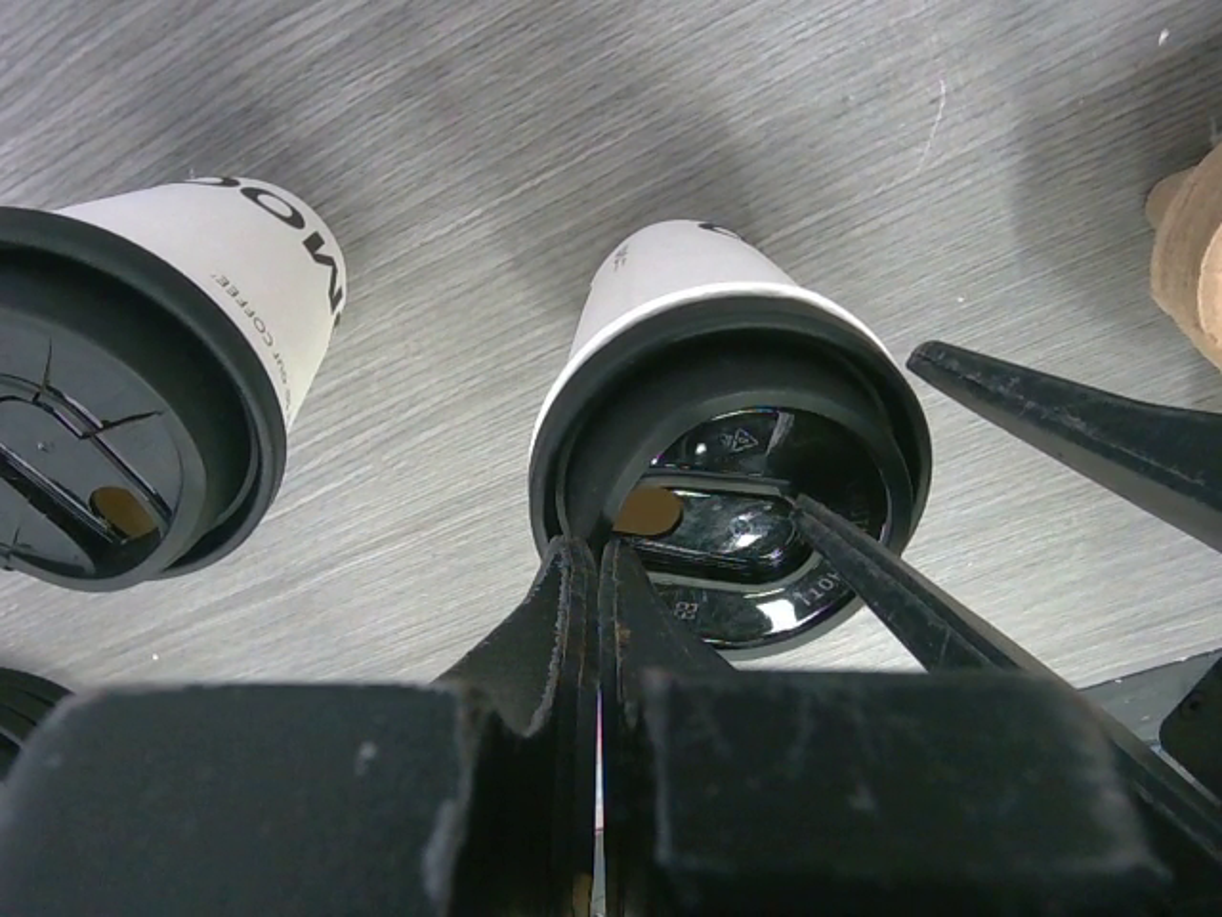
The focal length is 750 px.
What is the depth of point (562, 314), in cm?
26.8
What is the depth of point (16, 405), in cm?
14.9
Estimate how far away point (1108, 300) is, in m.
0.268
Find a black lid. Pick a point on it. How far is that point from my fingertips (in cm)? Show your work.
Where the fingertips would meet: at (595, 554), depth ≈ 14.9 cm
Black lid: at (138, 463), depth ≈ 15.6 cm
Forward = object depth - fingertip depth = 15.6 - 14.9 = 0.7 cm
Right of the fingertips ≈ -9.6 cm
Down from the fingertips ≈ -1.8 cm
Total distance = √(forward² + right² + down²) = √(0.7² + (-9.6)² + (-1.8)²) = 9.8 cm
